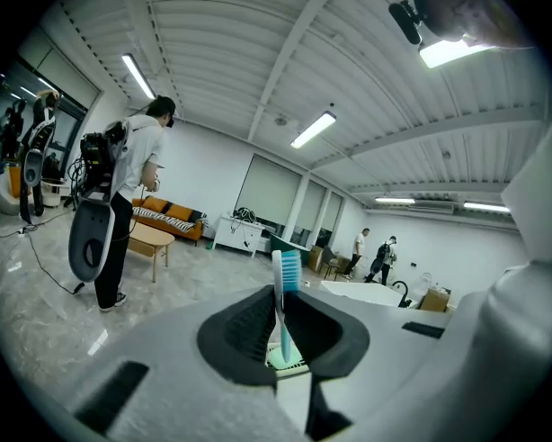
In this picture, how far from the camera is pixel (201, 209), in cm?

313.6 cm

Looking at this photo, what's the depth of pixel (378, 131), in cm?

163.3 cm

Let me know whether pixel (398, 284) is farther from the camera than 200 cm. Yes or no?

Yes

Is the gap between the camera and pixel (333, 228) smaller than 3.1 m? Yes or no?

No

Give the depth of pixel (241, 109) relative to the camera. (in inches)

86.8 in

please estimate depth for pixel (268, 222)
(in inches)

152.0 in

